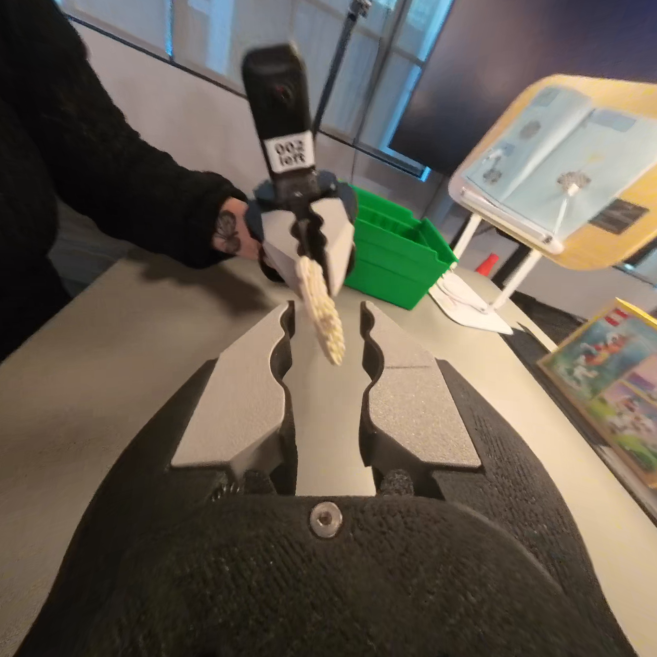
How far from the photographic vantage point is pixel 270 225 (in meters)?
0.20

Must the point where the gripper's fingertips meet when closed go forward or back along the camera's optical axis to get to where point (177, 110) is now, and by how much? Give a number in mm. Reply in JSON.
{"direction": "forward", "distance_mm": 2060}

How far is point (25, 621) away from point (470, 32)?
1.67 meters

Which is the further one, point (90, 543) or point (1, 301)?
point (1, 301)

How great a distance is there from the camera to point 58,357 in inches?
7.53

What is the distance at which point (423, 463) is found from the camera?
6.3 centimetres

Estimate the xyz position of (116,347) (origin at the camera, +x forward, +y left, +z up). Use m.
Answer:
(0.213, 0.164, -0.015)

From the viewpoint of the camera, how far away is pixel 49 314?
0.23 metres

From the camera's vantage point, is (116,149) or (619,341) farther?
(619,341)

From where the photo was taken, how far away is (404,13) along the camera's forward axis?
2012 millimetres

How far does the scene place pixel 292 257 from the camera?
173 mm

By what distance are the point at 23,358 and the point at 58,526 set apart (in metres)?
0.12

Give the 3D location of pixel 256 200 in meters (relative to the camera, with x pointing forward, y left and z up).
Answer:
(0.233, 0.061, 0.108)

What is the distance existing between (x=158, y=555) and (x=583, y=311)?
5152 millimetres

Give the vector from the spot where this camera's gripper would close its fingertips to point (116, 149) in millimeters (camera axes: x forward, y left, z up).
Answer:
(123, 212, 166)

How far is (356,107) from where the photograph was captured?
7.642 feet

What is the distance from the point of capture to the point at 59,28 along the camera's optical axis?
222 millimetres

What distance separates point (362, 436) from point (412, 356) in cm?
3.3

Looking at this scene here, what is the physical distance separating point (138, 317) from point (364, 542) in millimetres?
264

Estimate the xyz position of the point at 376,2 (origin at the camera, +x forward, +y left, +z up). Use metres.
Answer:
(1.973, -0.347, 2.333)

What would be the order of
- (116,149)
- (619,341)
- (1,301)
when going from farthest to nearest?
(619,341) → (116,149) → (1,301)

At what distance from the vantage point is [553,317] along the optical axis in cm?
347.8

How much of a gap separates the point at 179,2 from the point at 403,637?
3.16m

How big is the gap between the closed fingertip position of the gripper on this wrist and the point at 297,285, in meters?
0.03

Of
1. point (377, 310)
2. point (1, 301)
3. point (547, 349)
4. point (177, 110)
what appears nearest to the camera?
point (377, 310)

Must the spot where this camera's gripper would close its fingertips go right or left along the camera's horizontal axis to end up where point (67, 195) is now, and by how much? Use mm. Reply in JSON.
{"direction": "left", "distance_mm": 265}

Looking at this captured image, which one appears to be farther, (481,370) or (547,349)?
(547,349)
